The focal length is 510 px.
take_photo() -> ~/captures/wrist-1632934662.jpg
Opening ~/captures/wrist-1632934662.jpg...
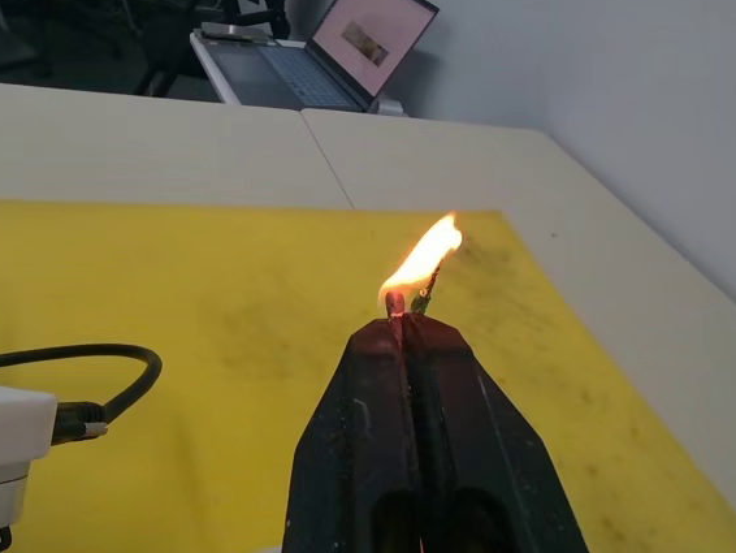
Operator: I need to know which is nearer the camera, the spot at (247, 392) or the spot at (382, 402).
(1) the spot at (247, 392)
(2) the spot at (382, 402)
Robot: 2
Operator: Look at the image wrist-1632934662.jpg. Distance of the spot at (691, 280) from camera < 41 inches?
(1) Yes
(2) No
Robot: 1
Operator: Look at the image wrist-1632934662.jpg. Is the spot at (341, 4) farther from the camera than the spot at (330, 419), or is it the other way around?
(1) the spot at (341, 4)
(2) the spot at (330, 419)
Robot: 1
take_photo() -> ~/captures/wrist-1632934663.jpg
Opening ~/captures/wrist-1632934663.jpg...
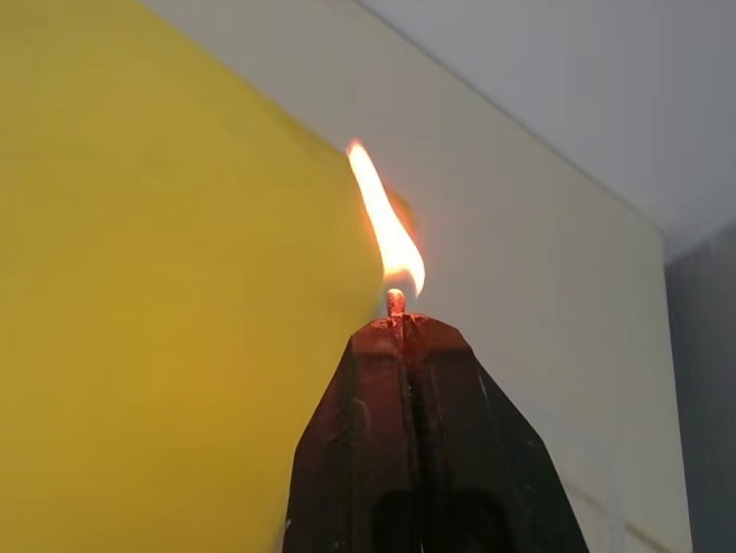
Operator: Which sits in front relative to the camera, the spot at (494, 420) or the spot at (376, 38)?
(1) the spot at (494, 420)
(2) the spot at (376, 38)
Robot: 1
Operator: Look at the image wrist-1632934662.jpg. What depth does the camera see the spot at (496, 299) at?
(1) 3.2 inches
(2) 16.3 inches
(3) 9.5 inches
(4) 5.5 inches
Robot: 2
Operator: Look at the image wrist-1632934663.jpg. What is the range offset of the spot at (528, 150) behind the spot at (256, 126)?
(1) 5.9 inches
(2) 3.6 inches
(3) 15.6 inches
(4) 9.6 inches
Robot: 4
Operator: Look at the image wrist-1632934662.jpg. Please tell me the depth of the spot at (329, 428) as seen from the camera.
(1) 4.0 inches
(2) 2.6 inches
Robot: 2
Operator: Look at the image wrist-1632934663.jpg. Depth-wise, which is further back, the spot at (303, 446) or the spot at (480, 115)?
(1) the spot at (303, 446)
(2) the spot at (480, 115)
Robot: 2
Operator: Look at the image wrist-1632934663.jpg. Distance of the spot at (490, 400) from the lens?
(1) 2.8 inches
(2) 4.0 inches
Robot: 1
